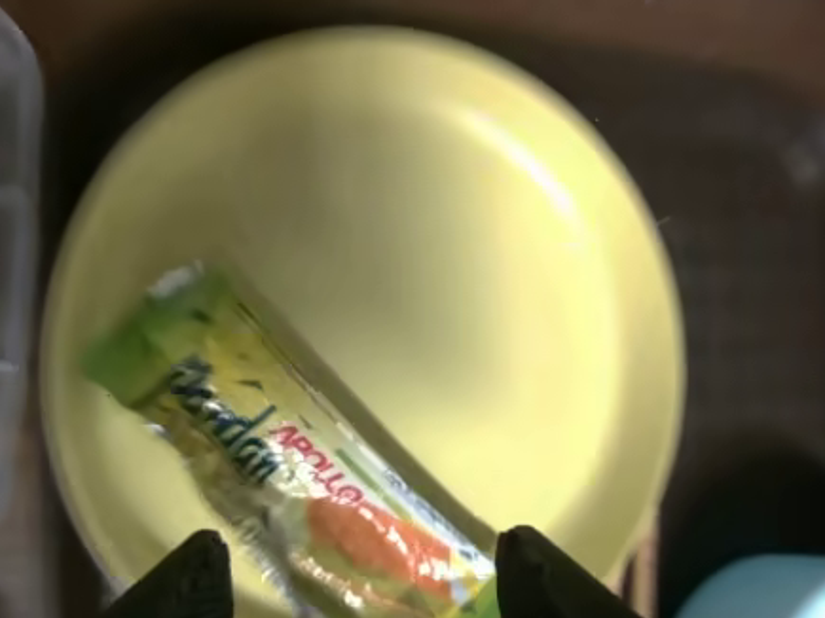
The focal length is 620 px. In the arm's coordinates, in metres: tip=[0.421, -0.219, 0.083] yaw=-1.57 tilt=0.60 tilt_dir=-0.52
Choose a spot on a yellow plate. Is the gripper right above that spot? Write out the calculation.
Yellow plate: at (414, 198)
Spot straight below the gripper: (262, 481)
Error right in the picture ≈ 0.047 m
Error up in the picture ≈ 0.085 m
Picture right, in the arm's axes = (cos(yaw), sin(yaw)) = (cos(-1.57), sin(-1.57)) = (0.001, -1.000)
Picture up, in the arm's axes = (-sin(yaw), cos(yaw)) = (1.000, 0.001)
Move = error right × picture right + error up × picture up = 0.047 × (0.001, -1.000) + 0.085 × (1.000, 0.001) = (0.085, -0.047) m
Target = tip + move = (0.421, -0.219) + (0.085, -0.047) = (0.506, -0.266) m
Distance to move = √(0.085² + (-0.047)²) = 0.097 m
Lined up (within 0.02 m)? 0.097 ≥ 0.02, so no
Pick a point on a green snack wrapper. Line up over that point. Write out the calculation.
Green snack wrapper: at (384, 579)
Spot straight below the gripper: (262, 481)
Error right in the picture ≈ 0.035 m
Error up in the picture ≈ -0.029 m
Picture right, in the arm's axes = (cos(yaw), sin(yaw)) = (cos(-1.57), sin(-1.57)) = (0.001, -1.000)
Picture up, in the arm's axes = (-sin(yaw), cos(yaw)) = (1.000, 0.001)
Move = error right × picture right + error up × picture up = 0.035 × (0.001, -1.000) + (-0.029) × (1.000, 0.001) = (-0.029, -0.035) m
Target = tip + move = (0.421, -0.219) + (-0.029, -0.035) = (0.392, -0.254) m
Distance to move = √((-0.029)² + (-0.035)²) = 0.045 m
Already lined up (within 0.02 m)? 0.045 ≥ 0.02, so no
